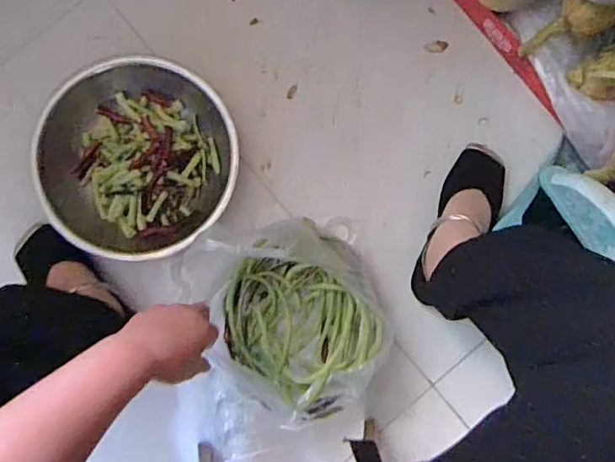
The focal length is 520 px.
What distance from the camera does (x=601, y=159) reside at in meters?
0.76

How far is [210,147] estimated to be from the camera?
2.565 feet

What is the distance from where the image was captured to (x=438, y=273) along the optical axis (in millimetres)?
722

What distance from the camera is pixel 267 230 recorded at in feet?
2.45

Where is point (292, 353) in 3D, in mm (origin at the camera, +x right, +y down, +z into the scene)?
(-21, 179, 758)

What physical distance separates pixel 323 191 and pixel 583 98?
39.5cm

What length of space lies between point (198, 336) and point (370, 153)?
1.362ft

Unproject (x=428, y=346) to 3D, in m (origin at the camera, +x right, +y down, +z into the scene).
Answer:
(0.192, 0.182, 0.825)

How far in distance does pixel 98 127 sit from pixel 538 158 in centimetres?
66.6

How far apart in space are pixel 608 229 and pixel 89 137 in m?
0.72

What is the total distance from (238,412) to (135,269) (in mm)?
274

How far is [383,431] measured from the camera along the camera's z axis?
2.670ft

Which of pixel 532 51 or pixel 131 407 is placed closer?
pixel 532 51

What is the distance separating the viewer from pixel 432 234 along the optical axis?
2.507 ft

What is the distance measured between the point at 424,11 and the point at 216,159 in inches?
15.73

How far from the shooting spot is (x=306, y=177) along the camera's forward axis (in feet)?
2.65

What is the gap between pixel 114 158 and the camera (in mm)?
776

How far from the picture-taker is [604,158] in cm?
75.8

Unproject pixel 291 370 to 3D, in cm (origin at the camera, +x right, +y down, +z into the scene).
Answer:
(-2.2, 19.8, 74.0)
